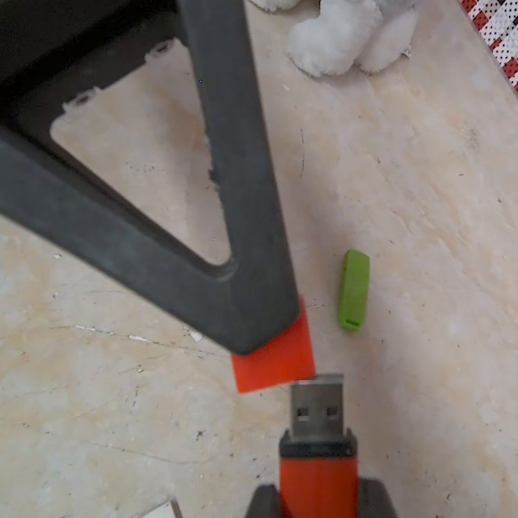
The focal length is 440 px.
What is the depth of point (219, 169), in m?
0.073
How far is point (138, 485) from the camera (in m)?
0.223
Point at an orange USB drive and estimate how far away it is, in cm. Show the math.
Position in the image: (317, 444)
Edge pixels: (282, 504), (357, 504)
Span in the image = 357 - 282 = 75 px
Real span ≈ 1.5 cm
Depth = focal length · real span / span in the image = 440 · 1.5 / 75 = 8.8 cm
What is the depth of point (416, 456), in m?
0.291
